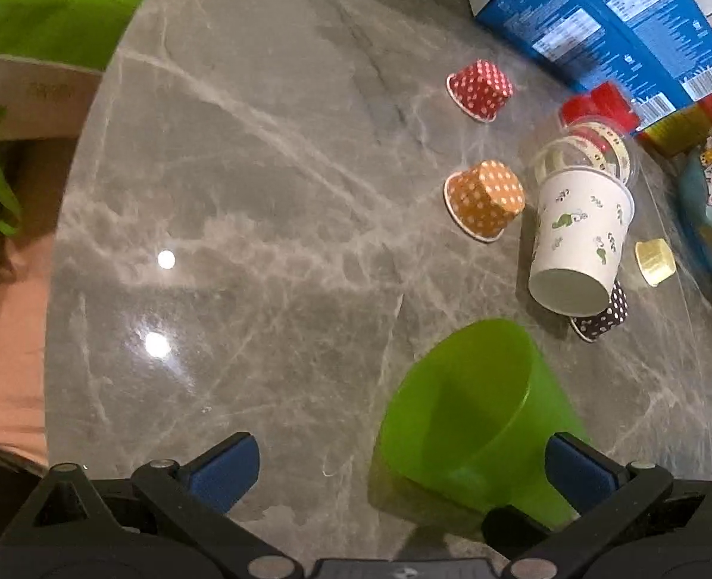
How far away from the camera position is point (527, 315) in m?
0.259

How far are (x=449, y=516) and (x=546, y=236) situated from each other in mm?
169

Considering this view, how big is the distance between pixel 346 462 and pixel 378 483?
1.8 cm

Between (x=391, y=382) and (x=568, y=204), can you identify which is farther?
(x=568, y=204)

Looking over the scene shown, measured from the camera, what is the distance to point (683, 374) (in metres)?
0.359

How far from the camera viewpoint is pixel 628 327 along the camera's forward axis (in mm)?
323

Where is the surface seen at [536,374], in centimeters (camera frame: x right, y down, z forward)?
(6.2, 2.9, 14.3)

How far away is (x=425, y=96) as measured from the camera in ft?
0.957

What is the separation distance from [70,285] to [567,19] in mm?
488

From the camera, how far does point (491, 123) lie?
322 mm

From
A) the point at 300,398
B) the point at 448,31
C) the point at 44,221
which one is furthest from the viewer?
the point at 44,221

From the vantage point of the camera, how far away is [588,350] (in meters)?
0.281

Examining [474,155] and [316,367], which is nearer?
[316,367]

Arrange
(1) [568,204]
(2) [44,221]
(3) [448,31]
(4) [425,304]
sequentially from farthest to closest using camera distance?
(2) [44,221] → (3) [448,31] → (1) [568,204] → (4) [425,304]

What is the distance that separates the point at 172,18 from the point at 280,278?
0.180 meters

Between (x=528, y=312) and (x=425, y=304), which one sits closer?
(x=425, y=304)

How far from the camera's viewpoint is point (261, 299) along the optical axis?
18.3 cm

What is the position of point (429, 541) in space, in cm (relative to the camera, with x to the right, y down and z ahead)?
(3.1, 11.3, 17.5)

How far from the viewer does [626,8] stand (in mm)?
331

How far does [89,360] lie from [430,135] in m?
0.235

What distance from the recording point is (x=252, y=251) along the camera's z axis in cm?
18.9

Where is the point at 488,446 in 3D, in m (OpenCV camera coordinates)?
(0.043, 0.051, 0.135)

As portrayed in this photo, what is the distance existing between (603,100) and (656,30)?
0.141m
